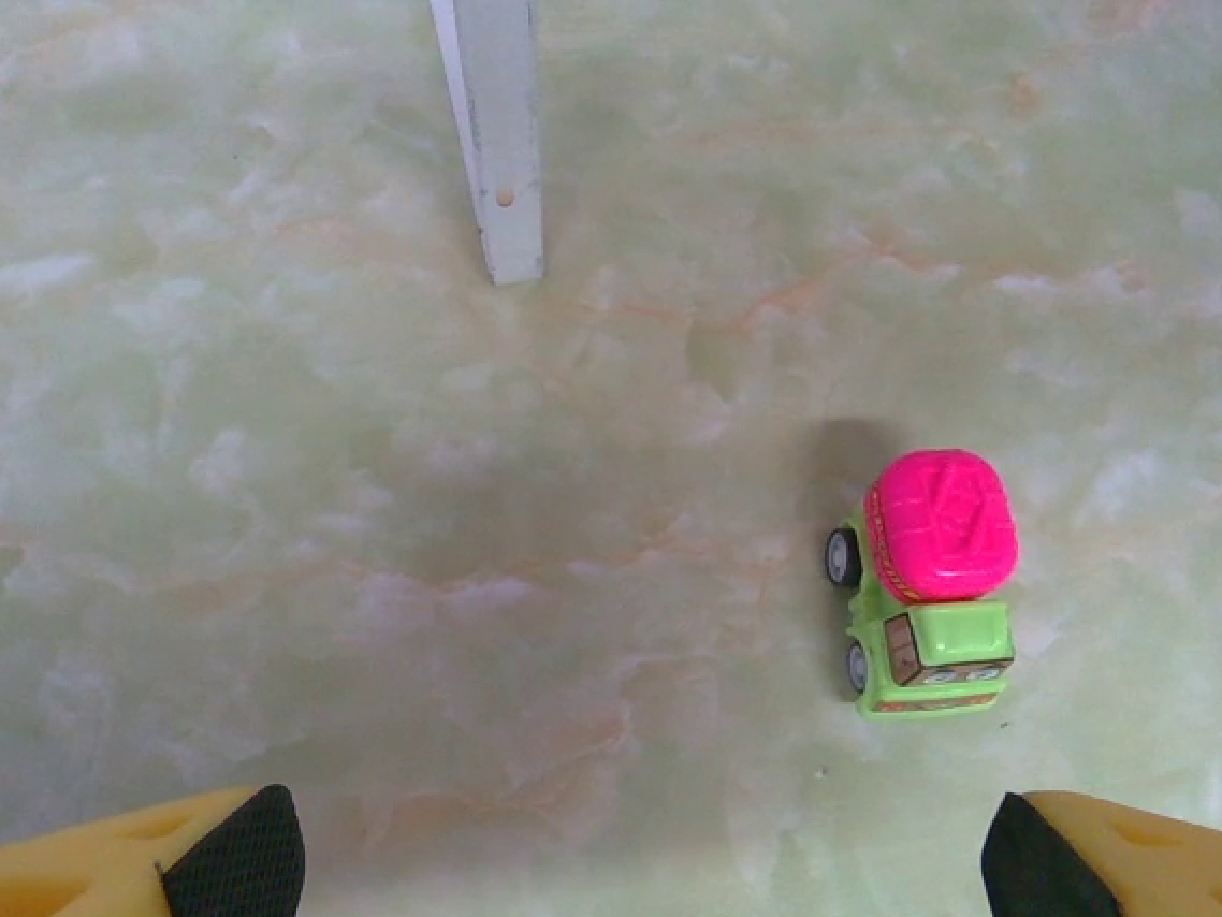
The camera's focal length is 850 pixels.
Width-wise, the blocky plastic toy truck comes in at 3 centimeters.
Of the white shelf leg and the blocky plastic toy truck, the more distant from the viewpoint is the blocky plastic toy truck.
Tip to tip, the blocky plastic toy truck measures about 5 centimeters.
